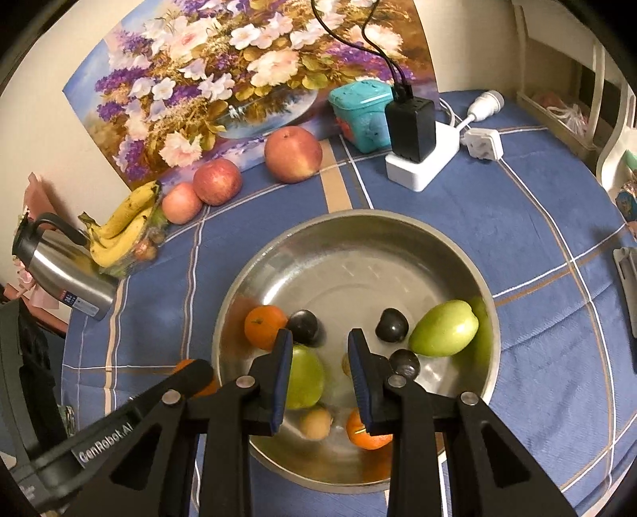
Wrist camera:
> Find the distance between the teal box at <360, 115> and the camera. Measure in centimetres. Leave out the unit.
24.8
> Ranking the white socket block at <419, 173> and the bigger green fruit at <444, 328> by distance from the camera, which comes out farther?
white socket block
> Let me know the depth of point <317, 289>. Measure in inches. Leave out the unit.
9.0
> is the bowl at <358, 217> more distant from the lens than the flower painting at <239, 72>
no
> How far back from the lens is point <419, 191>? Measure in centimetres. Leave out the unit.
24.6
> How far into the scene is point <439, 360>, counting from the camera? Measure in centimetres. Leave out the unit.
16.5
